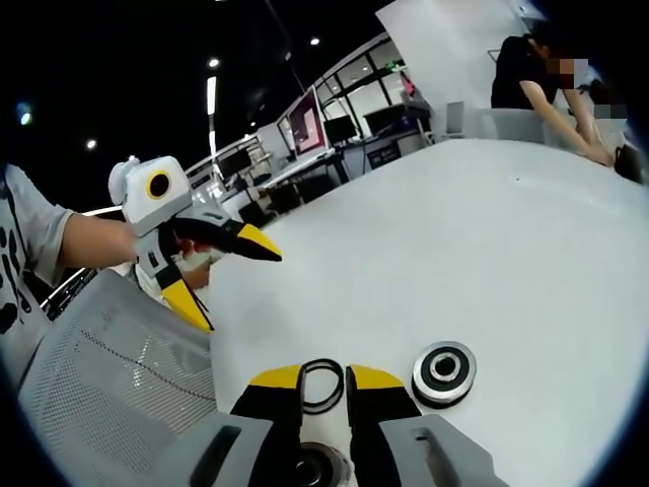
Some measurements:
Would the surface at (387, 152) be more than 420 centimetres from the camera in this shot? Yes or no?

no

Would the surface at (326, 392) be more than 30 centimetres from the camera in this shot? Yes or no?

no

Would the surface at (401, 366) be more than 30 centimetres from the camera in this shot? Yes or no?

no

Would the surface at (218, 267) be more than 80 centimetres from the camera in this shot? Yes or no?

no

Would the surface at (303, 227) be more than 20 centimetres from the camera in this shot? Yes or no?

yes

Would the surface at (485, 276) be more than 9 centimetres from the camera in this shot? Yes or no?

yes

